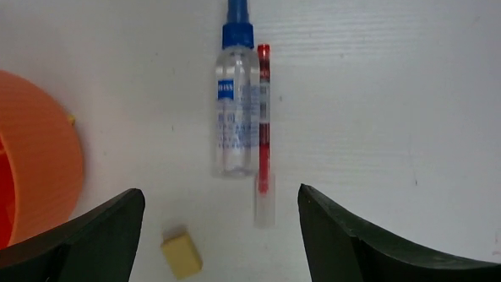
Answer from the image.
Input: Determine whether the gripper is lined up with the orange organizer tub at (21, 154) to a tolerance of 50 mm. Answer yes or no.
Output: no
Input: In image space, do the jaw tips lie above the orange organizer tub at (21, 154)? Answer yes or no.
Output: no
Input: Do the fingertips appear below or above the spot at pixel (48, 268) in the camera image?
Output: above
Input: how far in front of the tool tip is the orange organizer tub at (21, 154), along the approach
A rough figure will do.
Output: 3 cm
